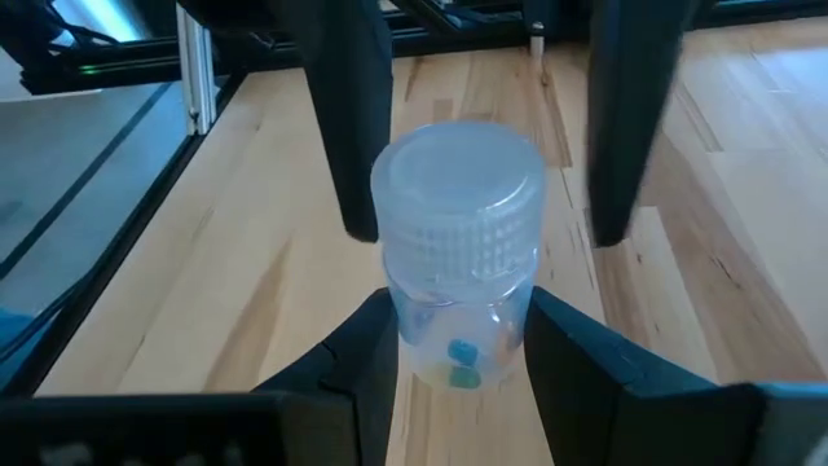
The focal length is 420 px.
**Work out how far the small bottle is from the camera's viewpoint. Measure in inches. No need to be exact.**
About 3 inches.

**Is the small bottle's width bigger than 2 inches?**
No.

